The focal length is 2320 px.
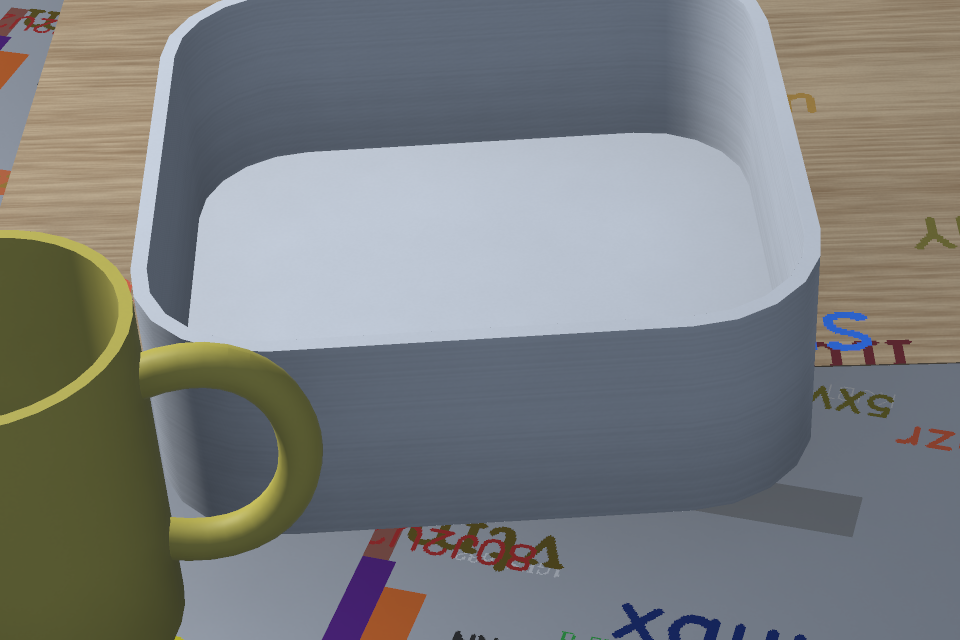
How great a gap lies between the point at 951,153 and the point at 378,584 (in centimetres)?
23.3

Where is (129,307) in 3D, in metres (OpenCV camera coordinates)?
(-0.075, -0.003, 0.494)

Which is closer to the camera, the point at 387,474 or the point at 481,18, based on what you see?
the point at 387,474

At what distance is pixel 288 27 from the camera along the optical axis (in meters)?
0.658

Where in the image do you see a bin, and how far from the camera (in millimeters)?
[476, 226], 652 millimeters

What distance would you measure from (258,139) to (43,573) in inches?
8.50

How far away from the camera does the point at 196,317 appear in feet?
2.052

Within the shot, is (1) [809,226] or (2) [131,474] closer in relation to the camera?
(2) [131,474]

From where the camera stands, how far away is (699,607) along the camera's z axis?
1.760 ft

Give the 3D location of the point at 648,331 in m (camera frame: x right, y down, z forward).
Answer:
(0.038, 0.003, 0.526)

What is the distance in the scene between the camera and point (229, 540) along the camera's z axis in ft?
1.730

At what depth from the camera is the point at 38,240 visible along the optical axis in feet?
1.688

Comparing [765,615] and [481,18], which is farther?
[481,18]

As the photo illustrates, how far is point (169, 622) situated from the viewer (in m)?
0.532

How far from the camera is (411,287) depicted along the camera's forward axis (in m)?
0.631

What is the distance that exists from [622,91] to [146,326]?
19.1 centimetres

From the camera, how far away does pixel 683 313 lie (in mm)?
617

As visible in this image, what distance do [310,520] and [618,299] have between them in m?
0.114
